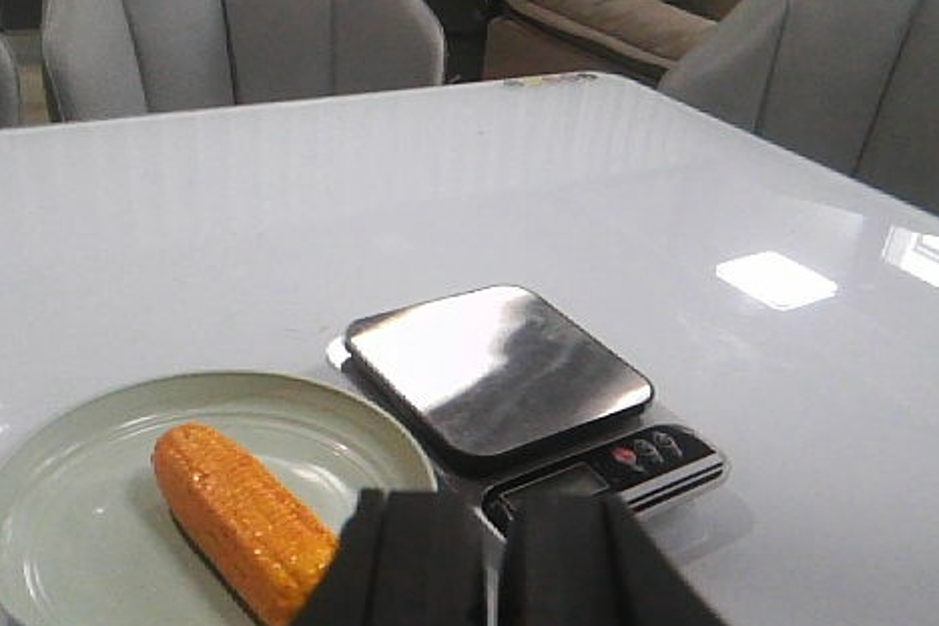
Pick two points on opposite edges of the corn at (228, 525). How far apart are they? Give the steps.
True span ≈ 4.3 cm
Endpoints: (203, 553), (274, 477)
Apparent span = √((274 - 203)² + (553 - 477)²) = 104 px
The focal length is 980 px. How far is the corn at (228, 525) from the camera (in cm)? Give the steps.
Depth = focal length × true span / apparent span = 980 × 4.3 / 104 = 40.5 cm
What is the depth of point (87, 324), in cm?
60.0
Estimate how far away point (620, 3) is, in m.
1.925
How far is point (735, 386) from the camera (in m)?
0.628
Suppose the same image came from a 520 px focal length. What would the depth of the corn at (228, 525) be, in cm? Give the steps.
Depth = focal length × true span / apparent span = 520 × 4.3 / 104 = 21.5 cm
